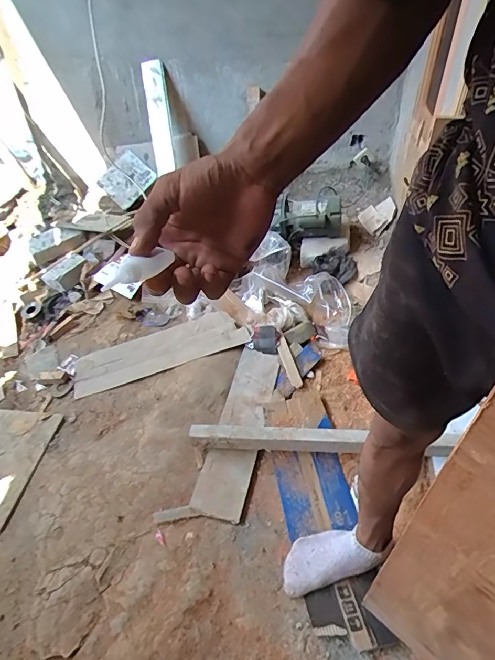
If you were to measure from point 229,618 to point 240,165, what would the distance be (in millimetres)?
866

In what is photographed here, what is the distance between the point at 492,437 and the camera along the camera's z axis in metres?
0.216

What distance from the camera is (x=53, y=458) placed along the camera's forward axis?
3.755ft

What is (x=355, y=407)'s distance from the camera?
4.028ft

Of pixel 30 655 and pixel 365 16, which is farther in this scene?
pixel 30 655

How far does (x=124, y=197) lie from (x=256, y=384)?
1.223 meters

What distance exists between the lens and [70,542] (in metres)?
0.941

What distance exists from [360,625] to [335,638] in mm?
55

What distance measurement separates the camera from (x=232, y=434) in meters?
1.058

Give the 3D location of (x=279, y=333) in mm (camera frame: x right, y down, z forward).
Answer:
(104, 13, 1342)

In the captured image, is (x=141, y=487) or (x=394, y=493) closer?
(x=394, y=493)

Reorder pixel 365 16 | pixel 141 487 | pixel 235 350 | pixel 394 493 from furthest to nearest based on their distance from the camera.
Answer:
pixel 235 350 → pixel 141 487 → pixel 394 493 → pixel 365 16

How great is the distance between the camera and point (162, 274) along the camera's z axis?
0.342 meters

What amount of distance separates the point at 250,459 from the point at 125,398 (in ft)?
1.428

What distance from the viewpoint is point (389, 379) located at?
1.904 ft

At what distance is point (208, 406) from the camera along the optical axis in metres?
1.205

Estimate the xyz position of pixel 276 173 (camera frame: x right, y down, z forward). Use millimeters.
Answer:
(24, -133, 354)

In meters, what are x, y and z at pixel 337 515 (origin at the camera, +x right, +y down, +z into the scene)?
(0.215, 0.444, 0.996)

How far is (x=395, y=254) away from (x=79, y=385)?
1.119 meters

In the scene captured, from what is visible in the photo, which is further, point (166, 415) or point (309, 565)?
point (166, 415)

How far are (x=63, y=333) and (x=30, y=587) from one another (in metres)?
0.811

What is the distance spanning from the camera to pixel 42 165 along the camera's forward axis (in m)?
2.211

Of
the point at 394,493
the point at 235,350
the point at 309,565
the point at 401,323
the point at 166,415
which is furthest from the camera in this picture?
the point at 235,350
